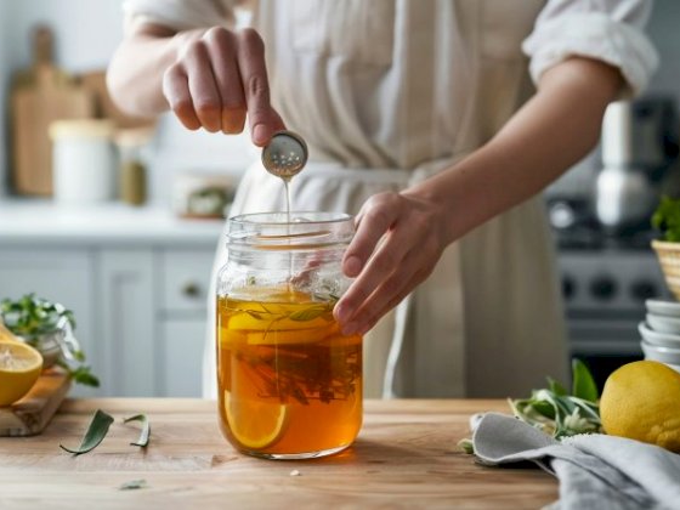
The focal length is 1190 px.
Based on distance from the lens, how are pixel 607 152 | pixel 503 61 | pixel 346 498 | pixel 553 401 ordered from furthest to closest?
1. pixel 607 152
2. pixel 503 61
3. pixel 553 401
4. pixel 346 498

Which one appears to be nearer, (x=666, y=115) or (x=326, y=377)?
(x=326, y=377)

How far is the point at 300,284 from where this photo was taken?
42.5 inches

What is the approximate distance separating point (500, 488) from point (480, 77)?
73 cm

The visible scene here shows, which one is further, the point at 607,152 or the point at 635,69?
the point at 607,152

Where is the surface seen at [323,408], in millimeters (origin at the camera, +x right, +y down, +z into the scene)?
(-15, 138, 1068)

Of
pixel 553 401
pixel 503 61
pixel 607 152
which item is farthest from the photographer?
pixel 607 152

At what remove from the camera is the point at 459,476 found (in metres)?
1.05

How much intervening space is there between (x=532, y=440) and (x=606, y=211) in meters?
1.96

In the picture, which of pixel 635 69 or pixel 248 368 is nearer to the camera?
pixel 248 368

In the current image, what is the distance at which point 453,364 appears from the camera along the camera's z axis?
5.24ft

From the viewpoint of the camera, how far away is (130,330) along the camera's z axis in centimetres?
282

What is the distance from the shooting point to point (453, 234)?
125 cm

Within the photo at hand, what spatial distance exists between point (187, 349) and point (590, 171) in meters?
1.27

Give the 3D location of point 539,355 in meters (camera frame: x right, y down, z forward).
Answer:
(0.28, 0.14, 1.68)

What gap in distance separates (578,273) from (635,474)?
5.87 feet

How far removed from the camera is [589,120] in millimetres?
1421

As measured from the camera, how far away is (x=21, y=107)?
11.4ft

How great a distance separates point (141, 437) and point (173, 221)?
182 centimetres

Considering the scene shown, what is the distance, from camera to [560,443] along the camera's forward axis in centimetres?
110

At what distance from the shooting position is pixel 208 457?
110cm

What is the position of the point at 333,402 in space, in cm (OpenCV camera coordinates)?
(-1, 13, 107)

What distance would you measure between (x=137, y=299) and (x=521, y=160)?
1.62 m
